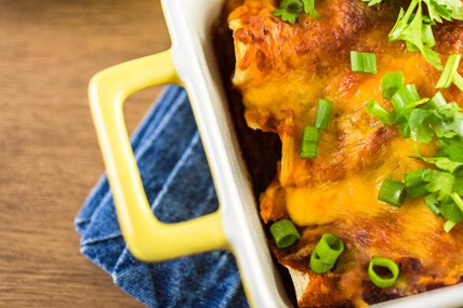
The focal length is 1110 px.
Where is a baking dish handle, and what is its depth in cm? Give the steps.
Position in the image: (126, 165)
Endpoints: (113, 66), (169, 258)
Span in pixels = √((169 - 113)² + (258 - 66)²) = 200 px
True span ≈ 7.3 cm
Distance from the camera = focal length · true span / span in pixels = 1110 · 7.3 / 200 = 40.5 cm
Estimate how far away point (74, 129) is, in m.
0.506
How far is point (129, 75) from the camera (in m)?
0.415
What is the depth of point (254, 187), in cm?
45.2
